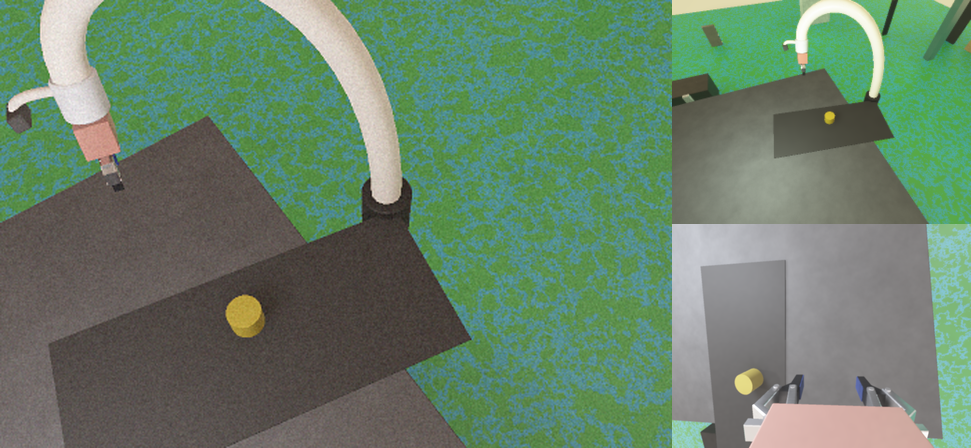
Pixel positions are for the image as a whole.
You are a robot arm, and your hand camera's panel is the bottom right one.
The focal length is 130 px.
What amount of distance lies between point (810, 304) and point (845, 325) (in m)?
0.10

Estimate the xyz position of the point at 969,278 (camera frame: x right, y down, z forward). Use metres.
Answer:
(1.045, -0.403, 0.907)

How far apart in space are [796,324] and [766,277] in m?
0.14

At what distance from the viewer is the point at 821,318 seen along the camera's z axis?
299 millimetres

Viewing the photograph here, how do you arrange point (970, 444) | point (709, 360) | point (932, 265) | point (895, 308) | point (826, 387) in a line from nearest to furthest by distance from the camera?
point (895, 308) → point (826, 387) → point (709, 360) → point (932, 265) → point (970, 444)

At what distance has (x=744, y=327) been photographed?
0.35m

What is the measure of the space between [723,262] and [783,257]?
0.592 ft

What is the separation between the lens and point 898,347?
266mm

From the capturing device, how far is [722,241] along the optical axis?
0.34 meters

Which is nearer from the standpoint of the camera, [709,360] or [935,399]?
[935,399]

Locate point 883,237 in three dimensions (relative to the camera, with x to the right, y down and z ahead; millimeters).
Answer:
(119, -190, 247)

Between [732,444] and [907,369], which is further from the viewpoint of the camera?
[732,444]

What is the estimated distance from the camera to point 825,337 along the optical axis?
30.2 centimetres

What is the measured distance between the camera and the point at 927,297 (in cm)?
24.3

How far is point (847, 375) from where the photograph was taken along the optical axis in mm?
301

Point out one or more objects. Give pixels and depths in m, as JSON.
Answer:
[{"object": "cylinder", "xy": [748, 381], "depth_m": 0.323}]

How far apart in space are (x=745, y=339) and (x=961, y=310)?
138.0 centimetres

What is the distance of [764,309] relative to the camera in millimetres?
330
